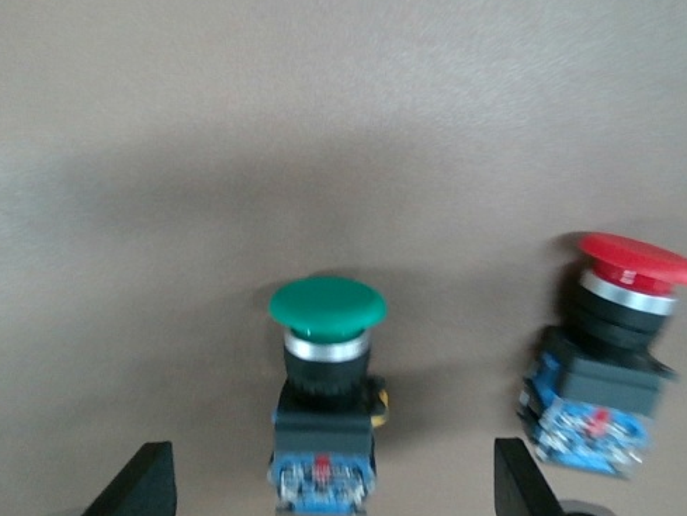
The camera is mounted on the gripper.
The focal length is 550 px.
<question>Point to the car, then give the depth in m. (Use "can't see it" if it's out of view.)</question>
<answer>can't see it</answer>
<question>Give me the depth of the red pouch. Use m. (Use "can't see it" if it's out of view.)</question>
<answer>can't see it</answer>
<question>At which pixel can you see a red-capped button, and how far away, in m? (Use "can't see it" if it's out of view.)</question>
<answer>(613,332), 0.169 m</answer>
